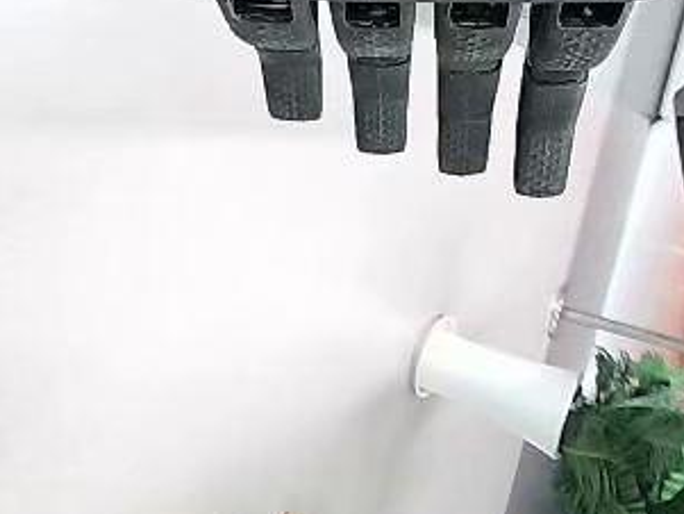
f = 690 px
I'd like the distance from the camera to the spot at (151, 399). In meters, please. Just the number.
1.114

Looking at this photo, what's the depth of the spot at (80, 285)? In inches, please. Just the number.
36.6

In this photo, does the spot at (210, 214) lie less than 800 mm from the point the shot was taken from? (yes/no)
no

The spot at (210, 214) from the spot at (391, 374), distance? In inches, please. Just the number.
37.2

